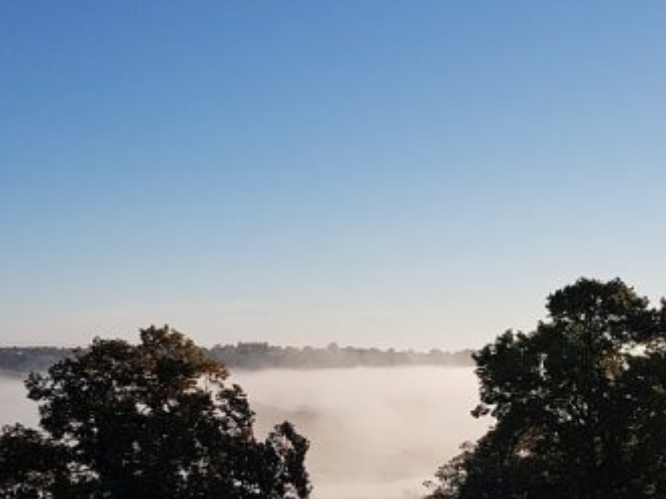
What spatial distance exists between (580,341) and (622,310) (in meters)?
2.35

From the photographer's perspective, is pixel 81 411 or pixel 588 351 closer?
pixel 81 411

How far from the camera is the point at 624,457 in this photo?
32.3 m

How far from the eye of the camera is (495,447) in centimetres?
3430

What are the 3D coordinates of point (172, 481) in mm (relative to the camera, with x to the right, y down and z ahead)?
(-4797, 7041, 26381)

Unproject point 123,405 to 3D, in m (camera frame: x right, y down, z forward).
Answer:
(-6.23, 4.75, 26.56)

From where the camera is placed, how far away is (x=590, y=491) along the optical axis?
32565 millimetres

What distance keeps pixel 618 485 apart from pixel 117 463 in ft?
60.4

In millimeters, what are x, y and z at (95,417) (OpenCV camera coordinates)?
(-7051, 5098, 26499)

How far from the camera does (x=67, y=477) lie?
2598 cm

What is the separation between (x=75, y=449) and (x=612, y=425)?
1939cm

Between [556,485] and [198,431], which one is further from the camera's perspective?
[556,485]

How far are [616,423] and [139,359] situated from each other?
17.8 meters

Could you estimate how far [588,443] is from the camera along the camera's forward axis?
33333 mm

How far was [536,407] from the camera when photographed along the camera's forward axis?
33796mm

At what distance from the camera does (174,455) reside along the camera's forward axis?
26.6 metres

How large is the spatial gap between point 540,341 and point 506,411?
316 centimetres

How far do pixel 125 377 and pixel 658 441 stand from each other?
62.1ft

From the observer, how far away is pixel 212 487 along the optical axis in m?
26.6

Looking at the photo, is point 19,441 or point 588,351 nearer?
point 19,441

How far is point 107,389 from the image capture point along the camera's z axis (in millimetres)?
26884
